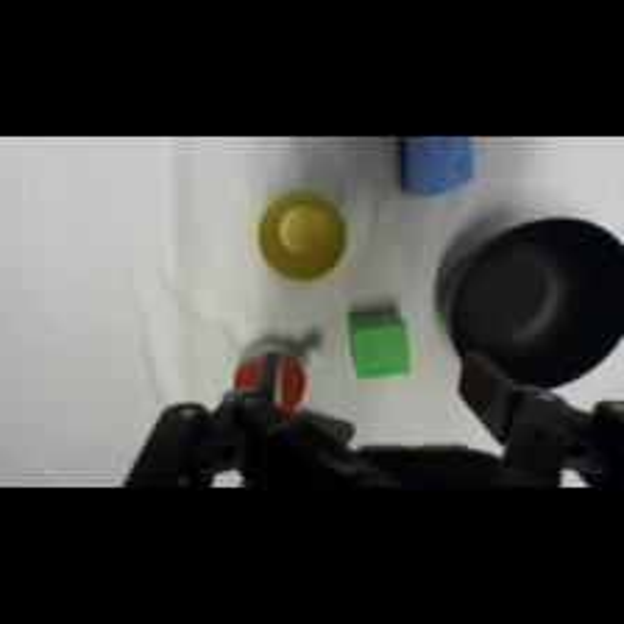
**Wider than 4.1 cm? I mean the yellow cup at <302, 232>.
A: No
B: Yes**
B

